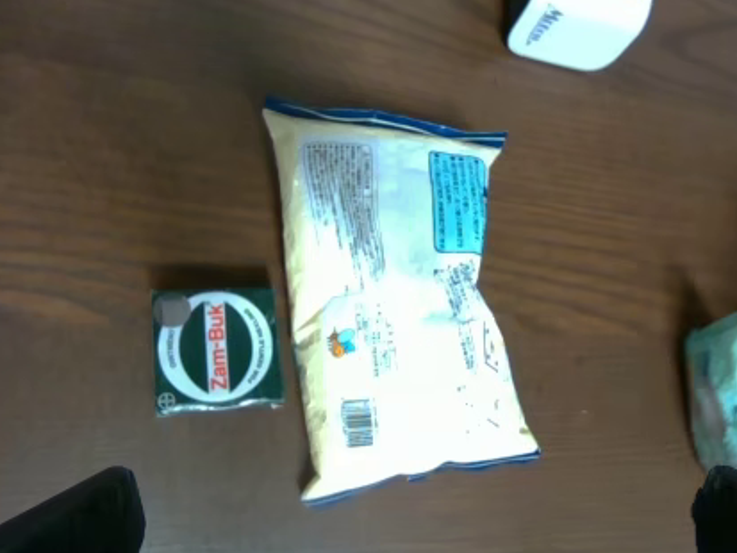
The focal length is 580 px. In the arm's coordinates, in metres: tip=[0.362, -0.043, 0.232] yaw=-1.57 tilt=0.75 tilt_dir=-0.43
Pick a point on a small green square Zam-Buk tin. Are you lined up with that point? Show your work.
Small green square Zam-Buk tin: at (216, 325)
Going straight down, the gripper lands at: (251, 443)
Error right in the image ≈ -0.024 m
Error up in the image ≈ 0.060 m
Image right, in the arm's axes = (cos(yaw), sin(yaw)) = (cos(-1.57), sin(-1.57)) = (0.001, -1.000)
Image up, in the arm's axes = (-sin(yaw), cos(yaw)) = (1.000, 0.001)
Move = error right · image right + error up · image up = -0.024 · (0.001, -1.000) + 0.060 · (1.000, 0.001) = (0.060, 0.024) m
Goal = tip + move = (0.362, -0.043) + (0.060, 0.024) = (0.422, -0.019) m
Distance to move = √(0.060² + 0.024²) = 0.065 m
Lined up (within 0.02 m)? 0.065 ≥ 0.02, so no
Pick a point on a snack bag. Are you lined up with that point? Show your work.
Snack bag: at (411, 402)
Going straight down, the gripper lands at: (251, 443)
Error right in the image ≈ 0.076 m
Error up in the image ≈ 0.023 m
Image right, in the arm's axes = (cos(yaw), sin(yaw)) = (cos(-1.57), sin(-1.57)) = (0.001, -1.000)
Image up, in the arm's axes = (-sin(yaw), cos(yaw)) = (1.000, 0.001)
Move = error right · image right + error up · image up = 0.076 · (0.001, -1.000) + 0.023 · (1.000, 0.001) = (0.023, -0.076) m
Goal = tip + move = (0.362, -0.043) + (0.023, -0.076) = (0.385, -0.119) m
Distance to move = √(0.023² + (-0.076)²) = 0.079 m
Lined up (within 0.02 m)? 0.079 ≥ 0.02, so no
